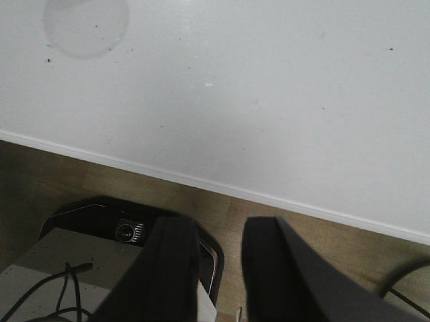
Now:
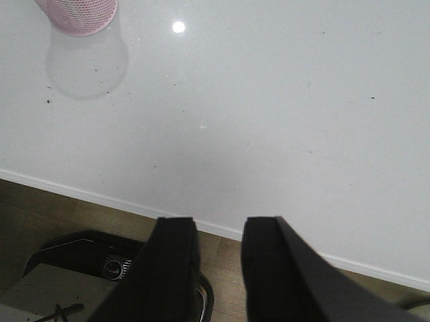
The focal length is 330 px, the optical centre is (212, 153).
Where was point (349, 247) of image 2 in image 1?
[362, 206]
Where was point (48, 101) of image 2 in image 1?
[49, 60]
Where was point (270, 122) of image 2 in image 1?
[281, 77]
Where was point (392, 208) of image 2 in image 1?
[407, 166]
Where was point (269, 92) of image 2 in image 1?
[279, 46]
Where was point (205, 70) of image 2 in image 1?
[211, 22]
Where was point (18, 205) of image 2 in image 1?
[30, 172]
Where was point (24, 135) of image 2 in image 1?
[26, 96]
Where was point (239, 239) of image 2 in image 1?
[248, 199]
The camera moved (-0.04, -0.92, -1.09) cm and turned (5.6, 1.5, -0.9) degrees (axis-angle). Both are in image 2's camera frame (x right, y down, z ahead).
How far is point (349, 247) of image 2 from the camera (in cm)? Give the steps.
Same point in image 1: (362, 206)
Lens distortion: small
With the camera's turn undone = (362, 206) rotated by (-5.6, -1.5, 0.9) degrees = (354, 241)
Shift in y = 241 - 247 = -6 px, too small to triangulate
Depth by eye: about 33.8 cm
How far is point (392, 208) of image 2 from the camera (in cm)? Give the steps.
Same point in image 1: (407, 166)
Lens distortion: small
With the camera's turn undone = (407, 166) rotated by (-5.6, -1.5, 0.9) degrees = (397, 201)
Shift in y = 201 - 208 = -7 px, too small to triangulate
Depth by eye: about 34.6 cm
